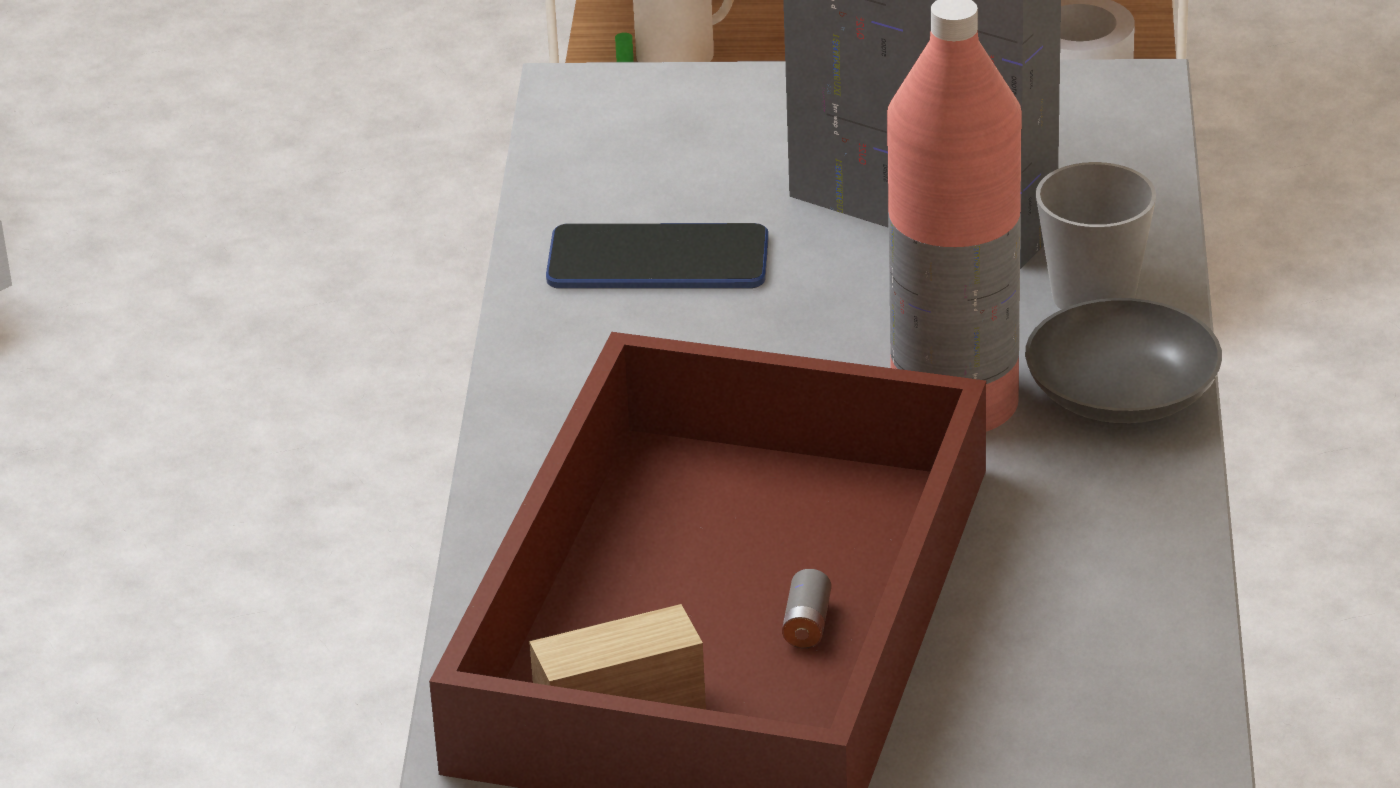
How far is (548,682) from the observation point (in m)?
2.42

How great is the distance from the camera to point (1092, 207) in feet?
9.32

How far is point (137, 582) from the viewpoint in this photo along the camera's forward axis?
400.2cm

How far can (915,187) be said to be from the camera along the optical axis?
260.8cm

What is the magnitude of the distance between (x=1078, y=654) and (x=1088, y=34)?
1.72 m

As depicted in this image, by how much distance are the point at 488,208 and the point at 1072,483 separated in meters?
1.96

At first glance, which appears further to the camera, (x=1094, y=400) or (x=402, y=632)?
(x=402, y=632)

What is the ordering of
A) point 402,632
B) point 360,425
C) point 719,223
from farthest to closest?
1. point 360,425
2. point 402,632
3. point 719,223

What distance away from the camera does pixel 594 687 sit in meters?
2.44

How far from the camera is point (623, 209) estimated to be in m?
2.96

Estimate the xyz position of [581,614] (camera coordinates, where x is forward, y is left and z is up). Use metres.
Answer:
(2.567, 0.077, -0.142)

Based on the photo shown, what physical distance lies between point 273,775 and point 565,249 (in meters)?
1.01

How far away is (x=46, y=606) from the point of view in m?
3.98

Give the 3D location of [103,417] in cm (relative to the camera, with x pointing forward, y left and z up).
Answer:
(423.6, 63.6, -2.5)

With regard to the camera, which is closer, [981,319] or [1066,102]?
[981,319]

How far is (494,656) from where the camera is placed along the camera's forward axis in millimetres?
2487

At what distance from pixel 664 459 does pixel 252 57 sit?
2.25 meters
